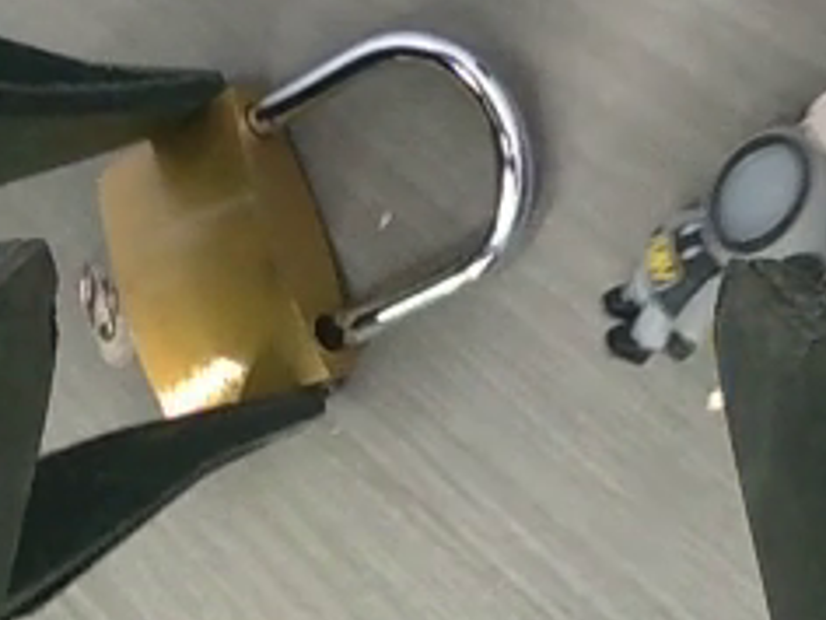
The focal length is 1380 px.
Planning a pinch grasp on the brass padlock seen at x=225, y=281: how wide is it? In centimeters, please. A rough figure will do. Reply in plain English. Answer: 6 centimeters
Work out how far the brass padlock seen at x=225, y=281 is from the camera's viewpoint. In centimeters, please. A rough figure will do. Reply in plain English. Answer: The camera is 29 centimeters from the brass padlock seen at x=225, y=281.
